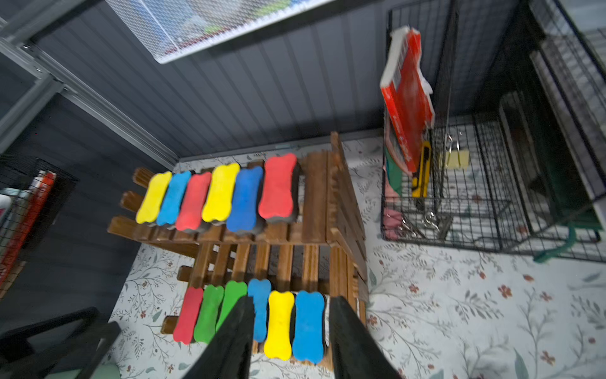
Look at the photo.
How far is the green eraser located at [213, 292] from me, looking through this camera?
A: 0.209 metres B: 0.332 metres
B
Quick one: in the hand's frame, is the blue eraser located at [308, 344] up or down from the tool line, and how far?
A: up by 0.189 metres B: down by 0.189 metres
B
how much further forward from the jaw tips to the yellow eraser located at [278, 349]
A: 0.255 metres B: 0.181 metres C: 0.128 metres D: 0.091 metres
D
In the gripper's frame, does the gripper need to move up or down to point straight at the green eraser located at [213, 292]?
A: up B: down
B
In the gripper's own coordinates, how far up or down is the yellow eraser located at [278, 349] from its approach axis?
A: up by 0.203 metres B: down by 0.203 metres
B
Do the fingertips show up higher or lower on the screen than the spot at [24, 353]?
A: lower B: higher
B
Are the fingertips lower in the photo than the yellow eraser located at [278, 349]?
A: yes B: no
B
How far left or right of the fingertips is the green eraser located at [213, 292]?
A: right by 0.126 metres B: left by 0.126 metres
B
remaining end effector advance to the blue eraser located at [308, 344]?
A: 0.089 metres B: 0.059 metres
A
